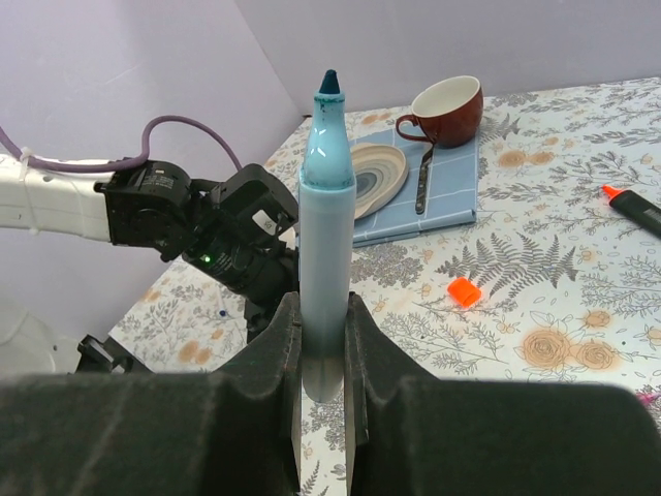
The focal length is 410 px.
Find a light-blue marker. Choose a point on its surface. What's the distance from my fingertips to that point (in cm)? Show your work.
Where the fingertips would meet: at (327, 304), depth: about 14.9 cm
Light-blue marker: at (326, 178), depth: about 9.4 cm
Forward = object depth - fingertip depth = 9.4 - 14.9 = -5.5 cm
Right of the fingertips: about 0.0 cm
Down from the fingertips: about -3.6 cm
Total distance = sqrt(forward^2 + right^2 + down^2) = sqrt((-5.5)^2 + 0.0^2 + (-3.6)^2) = 6.6 cm
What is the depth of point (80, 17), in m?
0.715
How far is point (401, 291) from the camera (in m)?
0.521
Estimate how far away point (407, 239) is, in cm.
58.1
